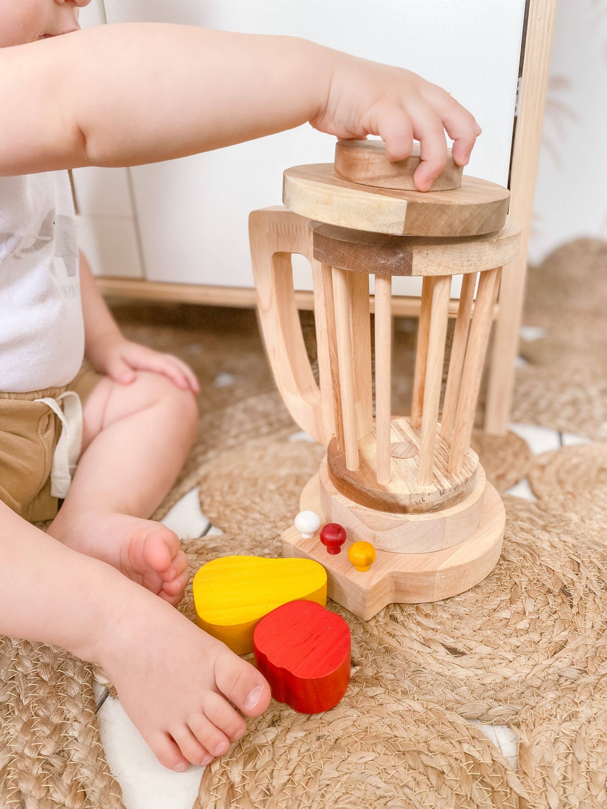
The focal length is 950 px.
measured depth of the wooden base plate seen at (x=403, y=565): 51.9 cm
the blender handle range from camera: 57.1 cm
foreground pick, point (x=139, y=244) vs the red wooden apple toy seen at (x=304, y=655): the red wooden apple toy seen at (x=304, y=655)
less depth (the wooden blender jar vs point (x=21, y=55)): point (x=21, y=55)
